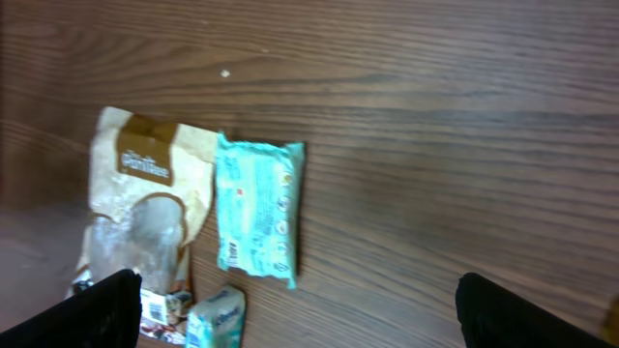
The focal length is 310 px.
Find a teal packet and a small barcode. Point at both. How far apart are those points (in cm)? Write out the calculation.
Teal packet: at (258, 167), depth ≈ 24.9 cm
Small barcode: at (156, 307), depth ≈ 30.5 cm
Offset in the image plane ≈ 17.5 cm
Depth offset = 30.5 − 24.9 = 5.6 cm
Distance = √(offset in the image plane² + depth offset²) = √(17.5² + 5.6²) = 18.4 cm
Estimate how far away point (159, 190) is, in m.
0.309
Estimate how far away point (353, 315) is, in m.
0.265
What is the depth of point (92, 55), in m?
0.334
